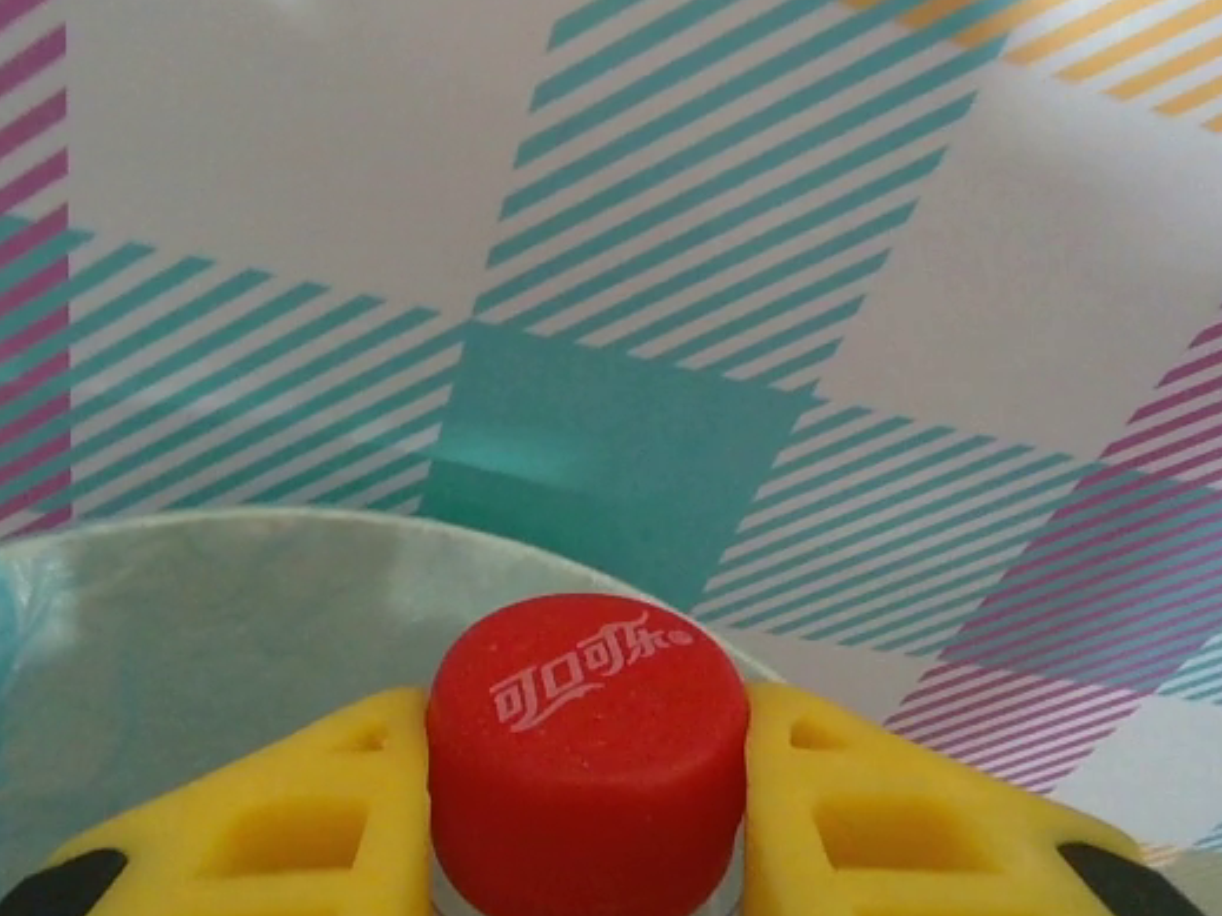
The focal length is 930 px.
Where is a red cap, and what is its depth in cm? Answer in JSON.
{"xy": [585, 714], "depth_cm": 8.0}
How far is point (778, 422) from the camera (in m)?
0.237
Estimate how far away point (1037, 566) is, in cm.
27.6
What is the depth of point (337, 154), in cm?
18.9
